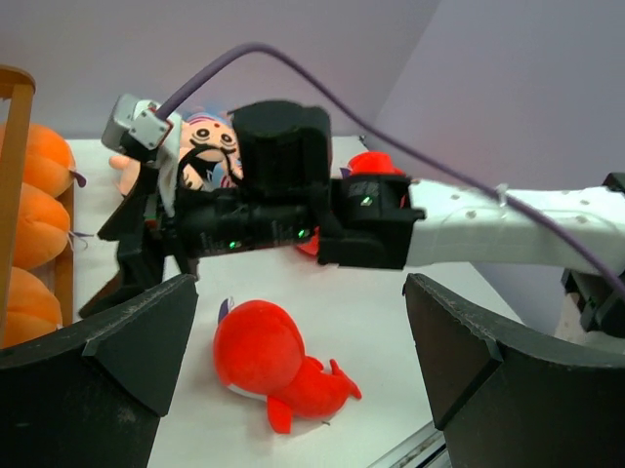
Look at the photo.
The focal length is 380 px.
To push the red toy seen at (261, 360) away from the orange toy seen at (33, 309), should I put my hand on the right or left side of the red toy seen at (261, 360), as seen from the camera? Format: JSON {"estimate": "left"}
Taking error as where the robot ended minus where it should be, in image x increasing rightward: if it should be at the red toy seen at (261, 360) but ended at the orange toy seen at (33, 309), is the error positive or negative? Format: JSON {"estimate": "negative"}
